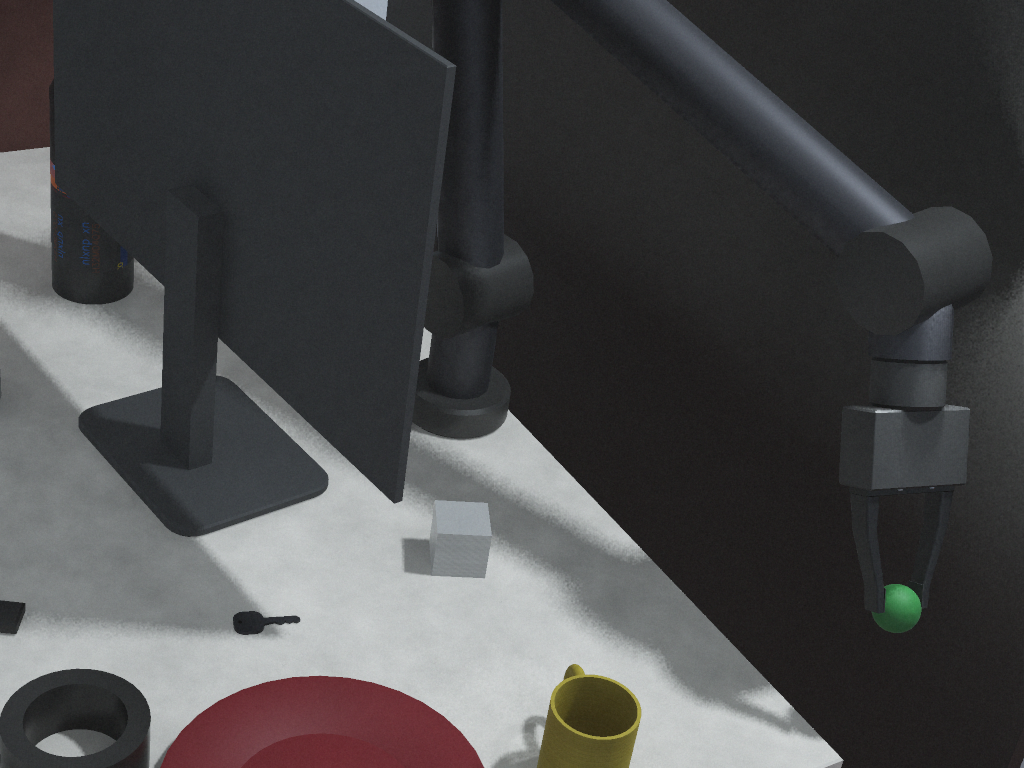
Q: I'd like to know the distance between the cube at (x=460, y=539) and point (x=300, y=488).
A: 0.18m or so.
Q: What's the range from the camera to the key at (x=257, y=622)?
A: That's 1.44m.
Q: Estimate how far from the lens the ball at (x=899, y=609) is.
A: It's about 1.36m away.
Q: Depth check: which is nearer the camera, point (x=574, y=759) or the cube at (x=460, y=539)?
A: Pretty sure it's point (x=574, y=759).
